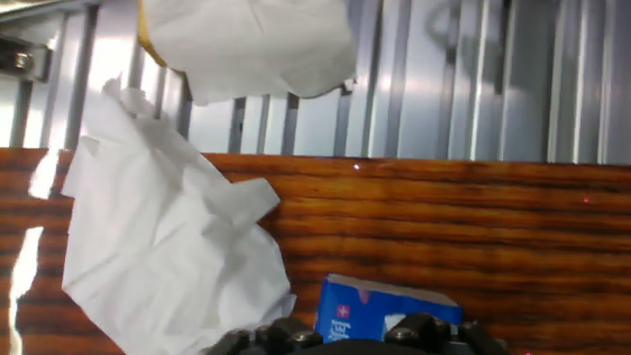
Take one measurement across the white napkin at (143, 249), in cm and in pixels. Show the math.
True span ≈ 13.5 cm
Endpoints: (82, 308), (222, 176)
Span in the image = √((222 − 82)² + (308 − 176)²) = 192 px
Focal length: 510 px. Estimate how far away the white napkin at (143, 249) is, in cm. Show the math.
Distance from the camera = focal length × true span / span in the image = 510 × 13.5 / 192 = 35.9 cm
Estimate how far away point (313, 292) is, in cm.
37.3
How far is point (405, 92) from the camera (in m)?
0.392
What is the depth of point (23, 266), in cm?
36.6
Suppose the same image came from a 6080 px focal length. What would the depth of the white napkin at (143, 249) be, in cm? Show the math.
Distance from the camera = focal length × true span / span in the image = 6080 × 13.5 / 192 = 427.5 cm
